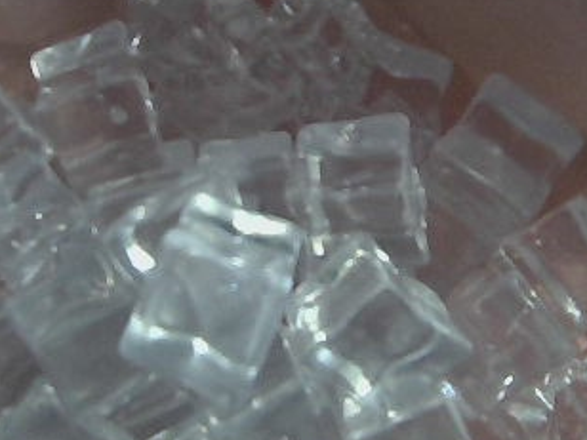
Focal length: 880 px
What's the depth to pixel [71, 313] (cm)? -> 15.4cm
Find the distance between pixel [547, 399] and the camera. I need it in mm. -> 189mm
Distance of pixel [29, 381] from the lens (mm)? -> 169mm
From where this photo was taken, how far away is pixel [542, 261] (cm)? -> 17.9cm
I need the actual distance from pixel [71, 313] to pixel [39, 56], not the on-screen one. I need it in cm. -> 4.8cm
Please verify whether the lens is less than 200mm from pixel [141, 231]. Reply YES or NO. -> YES
